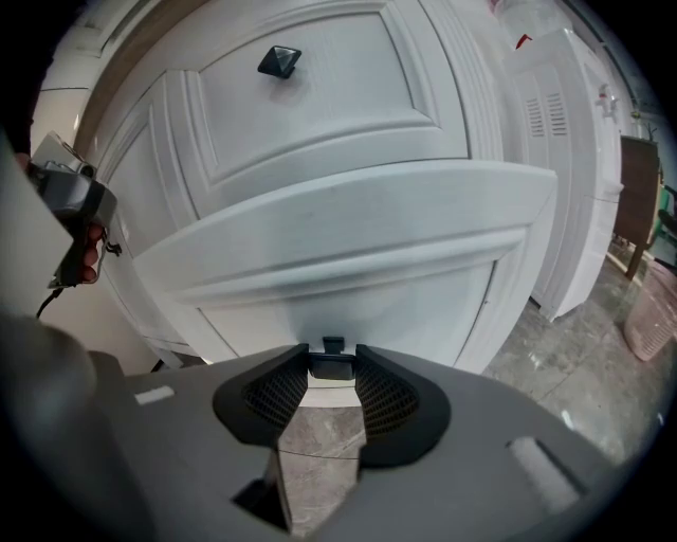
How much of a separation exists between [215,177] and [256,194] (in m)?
0.052

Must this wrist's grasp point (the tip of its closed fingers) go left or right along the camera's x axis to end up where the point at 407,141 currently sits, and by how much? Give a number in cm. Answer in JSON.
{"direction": "right", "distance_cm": 6.8}

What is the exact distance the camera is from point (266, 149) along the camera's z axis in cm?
11.6

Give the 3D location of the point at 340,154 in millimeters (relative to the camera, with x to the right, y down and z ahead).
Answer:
(5, -93, 115)

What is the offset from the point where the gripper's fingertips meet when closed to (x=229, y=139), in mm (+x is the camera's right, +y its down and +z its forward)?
(-91, -173, 2)

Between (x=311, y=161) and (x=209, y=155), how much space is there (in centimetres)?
10.5

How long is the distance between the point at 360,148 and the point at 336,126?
0.028m

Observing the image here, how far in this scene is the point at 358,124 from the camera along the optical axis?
10.5cm

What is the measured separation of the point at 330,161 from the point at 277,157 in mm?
47

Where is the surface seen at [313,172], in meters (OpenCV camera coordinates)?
(-0.017, -0.080, 0.121)

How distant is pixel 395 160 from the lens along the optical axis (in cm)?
11.4

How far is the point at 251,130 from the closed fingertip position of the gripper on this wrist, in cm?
18.8

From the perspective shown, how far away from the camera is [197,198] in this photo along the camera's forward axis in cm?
13.3

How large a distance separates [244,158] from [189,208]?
0.089m

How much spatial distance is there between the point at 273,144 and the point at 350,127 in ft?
0.220

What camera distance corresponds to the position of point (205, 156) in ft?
0.371

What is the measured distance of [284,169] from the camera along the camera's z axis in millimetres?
122

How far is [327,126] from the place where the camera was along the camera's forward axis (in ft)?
0.351

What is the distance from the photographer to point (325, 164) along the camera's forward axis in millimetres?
119

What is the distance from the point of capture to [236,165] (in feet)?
0.397

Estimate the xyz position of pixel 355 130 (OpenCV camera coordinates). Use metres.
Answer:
(0.018, -0.113, 0.107)
